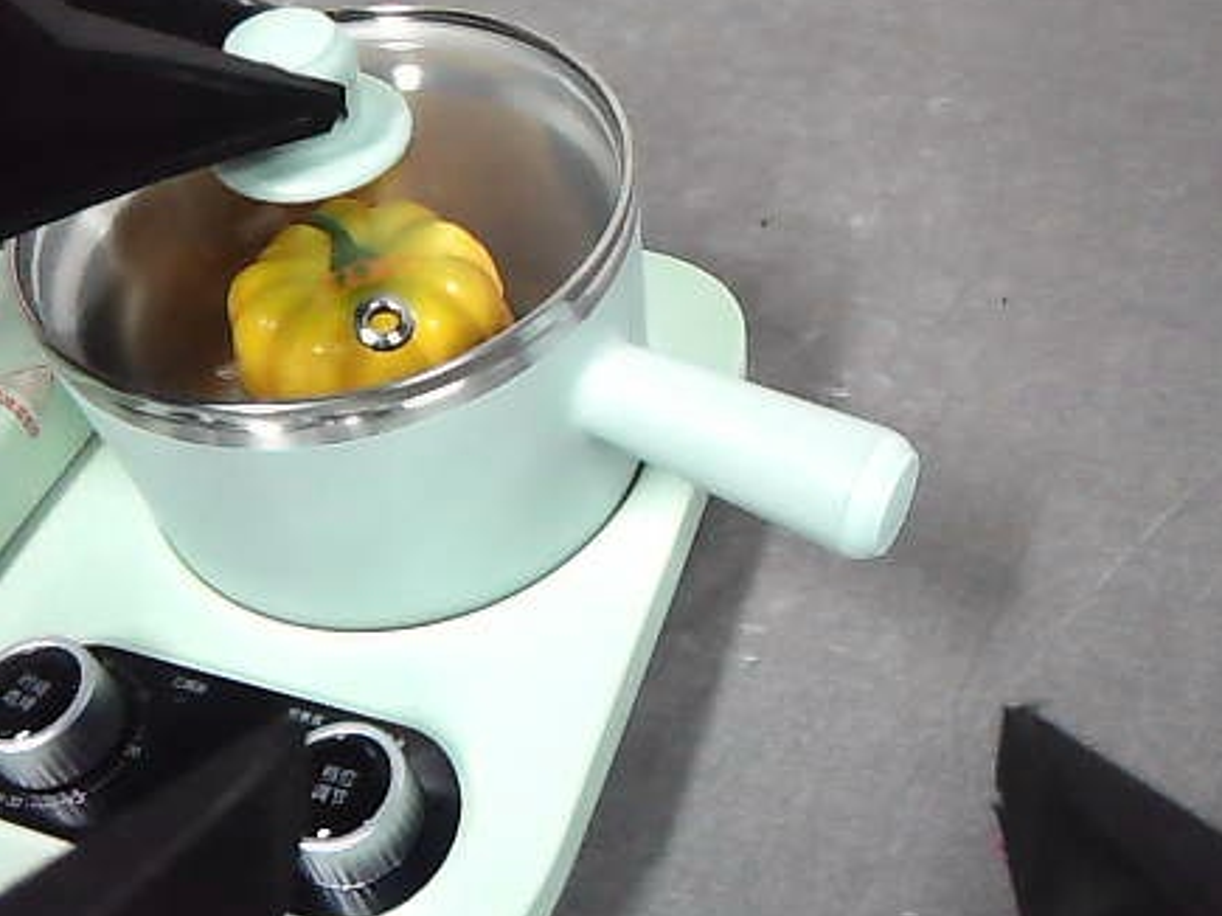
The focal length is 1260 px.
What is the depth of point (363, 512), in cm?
30.3
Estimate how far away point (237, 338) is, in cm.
35.9
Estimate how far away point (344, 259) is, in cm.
36.1
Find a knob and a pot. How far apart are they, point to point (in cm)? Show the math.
Knob: at (43, 709), depth ≈ 30.9 cm
Pot: at (411, 498), depth ≈ 30.2 cm
Gap across the image ≈ 10.4 cm
Depth gap = 30.9 - 30.2 = 0.7 cm
Straight-line distance = √(gap across the image² + depth gap²) = √(10.4² + 0.7²) = 10.4 cm
